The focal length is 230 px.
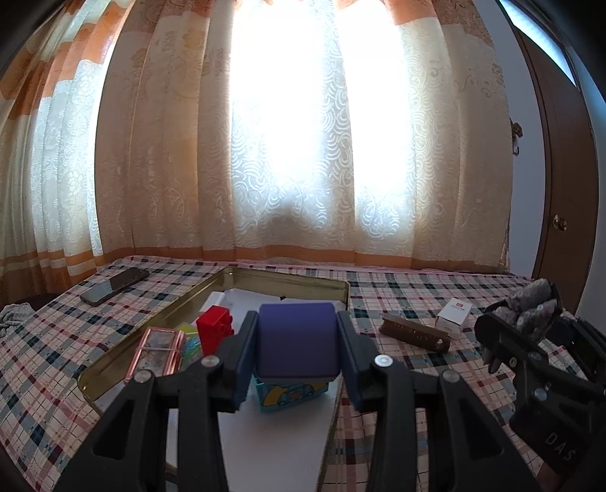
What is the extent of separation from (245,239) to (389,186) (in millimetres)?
336

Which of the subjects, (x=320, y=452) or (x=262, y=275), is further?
(x=262, y=275)

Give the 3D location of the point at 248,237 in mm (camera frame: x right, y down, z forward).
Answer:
(-106, -48, 508)

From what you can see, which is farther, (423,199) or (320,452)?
(423,199)

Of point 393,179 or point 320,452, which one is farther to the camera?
point 393,179

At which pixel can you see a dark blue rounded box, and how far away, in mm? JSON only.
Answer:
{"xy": [297, 337], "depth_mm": 103}

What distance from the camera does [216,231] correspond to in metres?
0.51

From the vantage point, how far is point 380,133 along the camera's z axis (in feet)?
1.34

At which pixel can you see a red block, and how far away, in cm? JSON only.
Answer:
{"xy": [216, 327], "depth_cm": 18.7}

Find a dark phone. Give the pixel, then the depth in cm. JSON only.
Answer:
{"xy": [114, 286], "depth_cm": 34.9}

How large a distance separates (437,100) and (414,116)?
82mm

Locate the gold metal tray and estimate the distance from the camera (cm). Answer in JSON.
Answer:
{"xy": [288, 278], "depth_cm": 34.5}

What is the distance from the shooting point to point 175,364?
0.16m

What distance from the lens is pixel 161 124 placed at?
0.41 meters

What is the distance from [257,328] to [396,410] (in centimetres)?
7.3

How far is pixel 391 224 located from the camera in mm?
478

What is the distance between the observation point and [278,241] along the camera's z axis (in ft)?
1.77

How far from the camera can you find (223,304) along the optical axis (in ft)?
0.92

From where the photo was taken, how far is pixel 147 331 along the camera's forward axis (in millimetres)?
181

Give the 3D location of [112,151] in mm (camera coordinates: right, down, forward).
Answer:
(-482, -283, 412)

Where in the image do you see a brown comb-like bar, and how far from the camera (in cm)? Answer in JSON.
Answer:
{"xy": [415, 333], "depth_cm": 25.2}

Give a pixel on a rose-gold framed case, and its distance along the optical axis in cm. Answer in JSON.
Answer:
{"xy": [157, 350], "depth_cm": 16.6}

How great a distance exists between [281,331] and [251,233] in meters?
0.42
